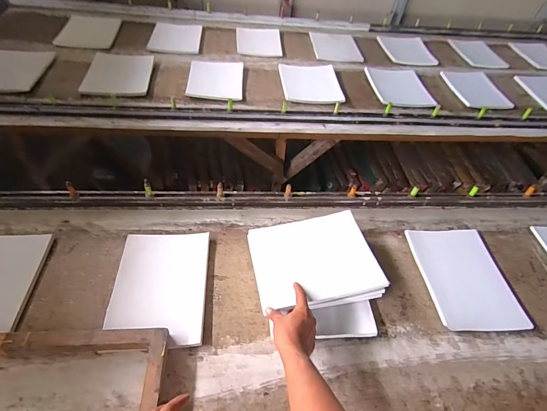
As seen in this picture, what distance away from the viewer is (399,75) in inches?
52.30

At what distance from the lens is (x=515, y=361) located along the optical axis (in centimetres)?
68.5

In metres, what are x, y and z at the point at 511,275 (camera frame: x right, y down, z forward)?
(0.602, 0.178, 0.831)

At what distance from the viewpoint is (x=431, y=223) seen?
0.919 metres

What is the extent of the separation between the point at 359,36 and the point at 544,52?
84.4 centimetres

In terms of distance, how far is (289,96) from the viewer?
1.192 metres

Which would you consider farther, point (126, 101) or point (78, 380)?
point (126, 101)

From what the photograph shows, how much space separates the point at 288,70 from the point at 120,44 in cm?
66.9

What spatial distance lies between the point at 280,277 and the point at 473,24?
5.263 ft

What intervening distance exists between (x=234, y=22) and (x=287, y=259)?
1.220 metres

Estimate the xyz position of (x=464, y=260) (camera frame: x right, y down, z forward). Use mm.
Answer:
(476, 138, 818)

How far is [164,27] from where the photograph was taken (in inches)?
54.87

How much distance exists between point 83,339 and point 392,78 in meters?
1.328

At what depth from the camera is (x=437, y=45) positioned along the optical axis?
1506mm

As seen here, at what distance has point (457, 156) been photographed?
161.8 centimetres

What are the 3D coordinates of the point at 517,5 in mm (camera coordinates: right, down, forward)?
(1366, -1115, 1836)

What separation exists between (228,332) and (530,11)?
2315 millimetres

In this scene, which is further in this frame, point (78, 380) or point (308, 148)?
point (308, 148)

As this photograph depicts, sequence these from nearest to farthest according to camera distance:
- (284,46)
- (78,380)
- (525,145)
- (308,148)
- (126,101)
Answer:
(78,380)
(126,101)
(308,148)
(284,46)
(525,145)

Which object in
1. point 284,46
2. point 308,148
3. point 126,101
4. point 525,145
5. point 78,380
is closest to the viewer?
point 78,380

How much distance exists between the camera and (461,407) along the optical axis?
0.633 metres

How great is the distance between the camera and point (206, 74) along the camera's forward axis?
4.010 ft
